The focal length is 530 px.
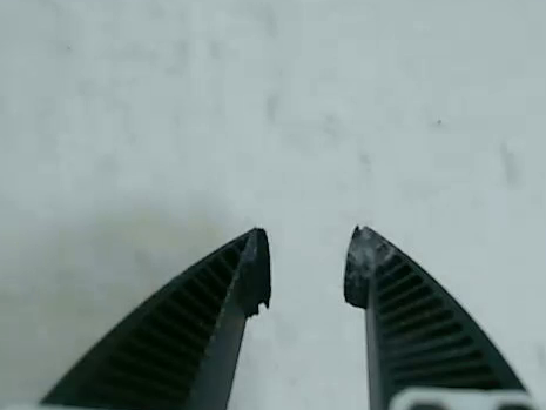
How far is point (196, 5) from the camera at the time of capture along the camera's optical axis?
0.19 m

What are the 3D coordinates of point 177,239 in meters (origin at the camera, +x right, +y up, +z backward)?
(-0.030, -0.011, -0.170)

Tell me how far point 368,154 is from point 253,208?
1.86 inches

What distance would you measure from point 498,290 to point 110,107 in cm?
15.2

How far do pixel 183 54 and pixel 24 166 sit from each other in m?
0.06

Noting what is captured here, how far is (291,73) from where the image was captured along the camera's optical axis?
0.624ft

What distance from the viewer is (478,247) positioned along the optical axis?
0.643 feet

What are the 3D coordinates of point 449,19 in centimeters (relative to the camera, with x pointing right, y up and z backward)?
(7.1, 7.5, -20.7)

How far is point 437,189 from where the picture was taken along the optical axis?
0.635 feet

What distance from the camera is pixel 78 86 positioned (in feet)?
0.57

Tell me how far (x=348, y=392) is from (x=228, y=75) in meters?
0.12

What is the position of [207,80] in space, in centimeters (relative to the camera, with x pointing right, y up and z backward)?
(-2.3, 4.3, -18.3)

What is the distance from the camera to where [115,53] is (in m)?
0.18

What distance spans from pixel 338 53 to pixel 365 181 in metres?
0.05

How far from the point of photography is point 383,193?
0.19 m

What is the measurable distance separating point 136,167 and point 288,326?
7.1 centimetres

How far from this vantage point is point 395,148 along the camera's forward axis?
195mm

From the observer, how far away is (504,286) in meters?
0.20
